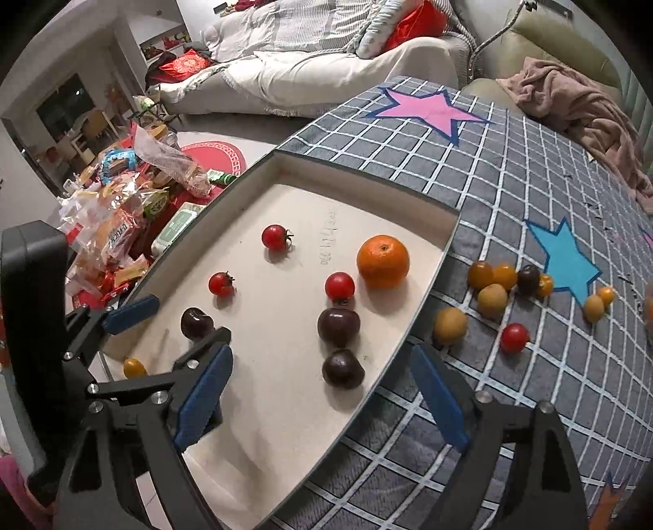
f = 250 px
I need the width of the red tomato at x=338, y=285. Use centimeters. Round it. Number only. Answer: 2
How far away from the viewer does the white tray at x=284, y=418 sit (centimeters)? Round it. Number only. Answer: 15
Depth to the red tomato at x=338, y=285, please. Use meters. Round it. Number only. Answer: 0.18
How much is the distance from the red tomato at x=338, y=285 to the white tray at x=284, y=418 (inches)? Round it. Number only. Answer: 4
